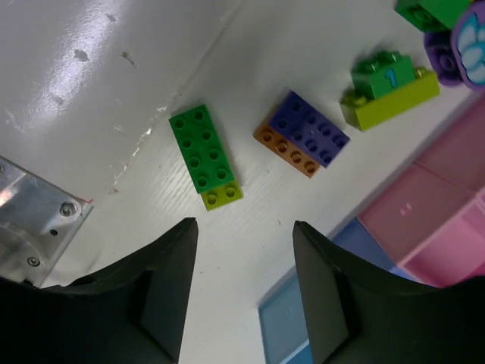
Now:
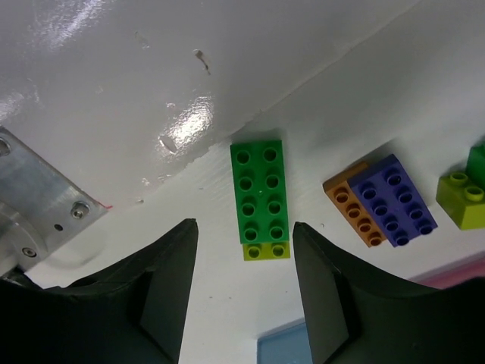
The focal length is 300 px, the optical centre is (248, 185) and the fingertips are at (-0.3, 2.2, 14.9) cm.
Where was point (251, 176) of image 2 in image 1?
[189, 136]
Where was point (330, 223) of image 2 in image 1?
[273, 166]
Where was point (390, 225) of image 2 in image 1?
[311, 147]
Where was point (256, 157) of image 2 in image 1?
[189, 120]
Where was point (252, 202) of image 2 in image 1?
[196, 156]
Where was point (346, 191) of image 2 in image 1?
[270, 131]
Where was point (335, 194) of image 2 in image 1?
[261, 135]
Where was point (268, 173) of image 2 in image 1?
[201, 130]
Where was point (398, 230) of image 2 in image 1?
[321, 150]
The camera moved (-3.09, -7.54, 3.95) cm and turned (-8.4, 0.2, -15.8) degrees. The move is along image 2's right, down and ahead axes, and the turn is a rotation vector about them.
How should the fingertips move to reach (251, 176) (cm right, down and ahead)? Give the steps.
In image 1: (189, 136)
Lens distortion: small
With the camera's turn undone = (189, 136) rotated by (8.4, -0.2, 15.8) degrees = (208, 75)
Disparity in y = 75 - 176 = -101 px
Pixels from centre = 75 - 185 = -110 px
Depth = (focal length × move down - pixels from centre × move ahead) / disparity = (300 × (-7.54) - (-110) × 3.95) / (-101) = (-2262 - (-434.5)) / (-101) = -1827.5 / (-101) = 18.1 cm
Right of the camera = (x - centre x) × depth / focal length = (251 - 248) × 18.1 / 300 = 0.2 cm
Down from the camera = (y - centre y) × depth / focal length = (176 - 185) × 18.1 / 300 = -0.5 cm
Offset = (right, down, depth) - fingertips = (0.2, -0.5, 18.1) - (-0.3, 2.2, 14.9) = (0.5, -2.7, 3.2) cm
Between the fingers? no
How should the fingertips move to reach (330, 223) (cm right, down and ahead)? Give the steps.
In image 1: (273, 166)
Lens distortion: small
With the camera's turn undone = (273, 166) rotated by (8.4, -0.2, 15.8) degrees = (283, 129)
Disparity in y = 129 - 223 = -94 px
Pixels from centre = 129 - 185 = -56 px
Depth = (focal length × move down - pixels from centre × move ahead) / disparity = (300 × (-7.54) - (-56) × 3.95) / (-94) = (-2262 - (-221.2)) / (-94) = -2040.8 / (-94) = 21.7 cm
Right of the camera = (x - centre x) × depth / focal length = (330 - 248) × 21.7 / 300 = 5.9 cm
Down from the camera = (y - centre y) × depth / focal length = (223 - 185) × 21.7 / 300 = 2.7 cm
Offset = (right, down, depth) - fingertips = (5.9, 2.7, 21.7) - (-0.3, 2.2, 14.9) = (6.2, 0.5, 6.8) cm
Between the fingers? no
